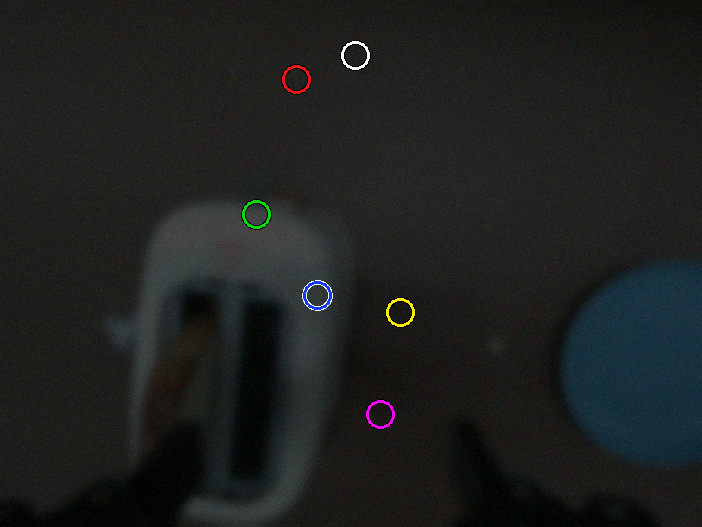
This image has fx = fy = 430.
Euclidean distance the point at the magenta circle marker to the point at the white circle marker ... 0.361m
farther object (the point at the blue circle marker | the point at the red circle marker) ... the point at the red circle marker
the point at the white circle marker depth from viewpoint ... 0.408m
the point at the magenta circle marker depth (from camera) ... 0.445m
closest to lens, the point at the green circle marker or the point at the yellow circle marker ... the point at the green circle marker
